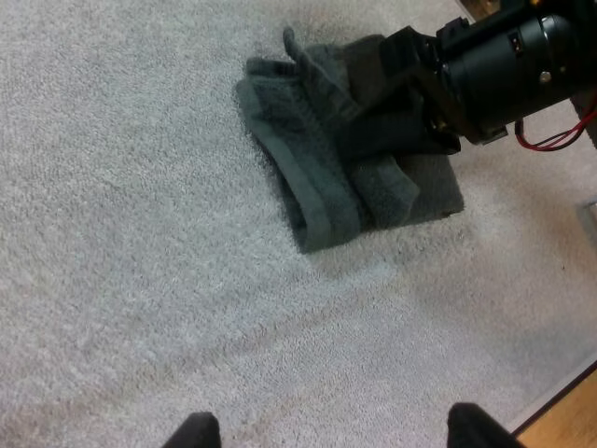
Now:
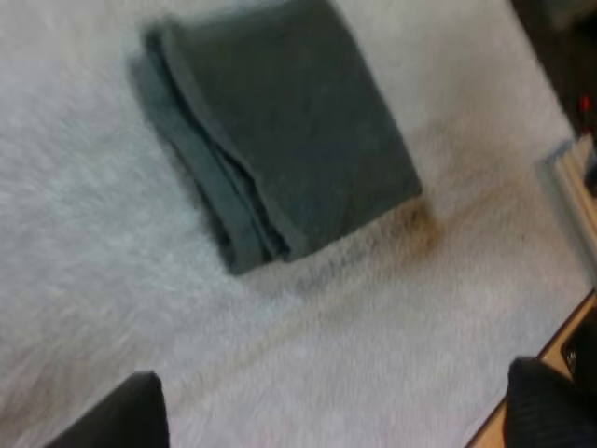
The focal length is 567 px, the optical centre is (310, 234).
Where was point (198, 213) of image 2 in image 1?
[279, 203]
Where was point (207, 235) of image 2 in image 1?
[285, 221]
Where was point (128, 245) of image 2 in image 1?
[227, 218]
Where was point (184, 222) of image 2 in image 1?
[268, 209]
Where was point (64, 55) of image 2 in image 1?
[191, 80]
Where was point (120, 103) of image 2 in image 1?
[228, 117]
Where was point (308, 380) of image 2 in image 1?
[361, 348]
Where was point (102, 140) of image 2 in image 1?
[213, 142]
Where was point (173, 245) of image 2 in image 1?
[259, 224]
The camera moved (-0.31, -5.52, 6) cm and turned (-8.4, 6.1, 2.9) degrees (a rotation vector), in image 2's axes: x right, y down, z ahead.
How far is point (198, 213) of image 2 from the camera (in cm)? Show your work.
Same point in image 1: (279, 203)
Lens distortion: small
With the camera's turn undone = (279, 203) rotated by (8.4, -6.1, -2.9) degrees = (213, 121)
Parallax in y = 121 - 213 = -92 px
Pixels from centre = 121 - 234 = -113 px
Depth = (focal length · move down - pixels from centre · move ahead) / parallax = (567 · (-5.52) - (-113) · 6) / (-92) = (-3129.84 - (-678)) / (-92) = -2451.84 / (-92) = 26.7 cm
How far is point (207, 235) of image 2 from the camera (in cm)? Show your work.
Same point in image 1: (285, 221)
Lens distortion: small
With the camera's turn undone = (285, 221) rotated by (8.4, -6.1, -2.9) degrees = (220, 139)
Parallax in y = 139 - 235 = -96 px
Pixels from centre = 139 - 234 = -95 px
Depth = (focal length · move down - pixels from centre · move ahead) / parallax = (567 · (-5.52) - (-95) · 6) / (-96) = (-3129.84 - (-570)) / (-96) = -2559.84 / (-96) = 26.7 cm
